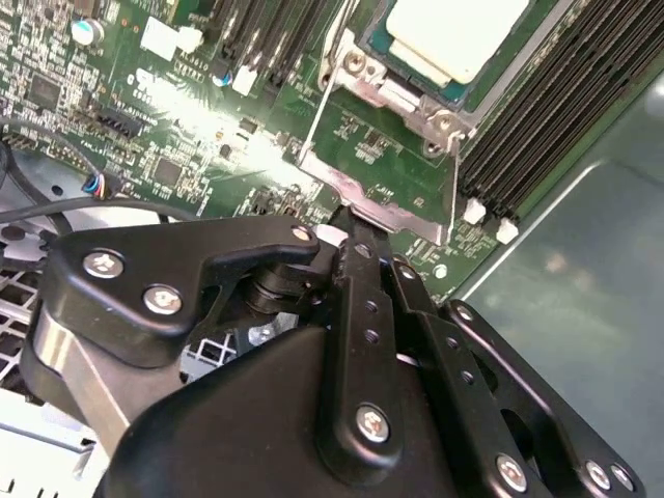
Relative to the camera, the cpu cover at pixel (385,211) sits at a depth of 15.5 cm.
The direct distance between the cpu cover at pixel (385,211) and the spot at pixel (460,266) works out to 8.7 cm.
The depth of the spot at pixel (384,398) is 6.8 cm.
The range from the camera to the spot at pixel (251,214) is 20.5 cm.
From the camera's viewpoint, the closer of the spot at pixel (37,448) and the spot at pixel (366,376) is the spot at pixel (366,376).
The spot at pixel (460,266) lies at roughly 22.2 cm from the camera.
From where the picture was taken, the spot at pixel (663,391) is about 12.2 cm away.
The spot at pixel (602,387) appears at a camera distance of 13.8 cm.
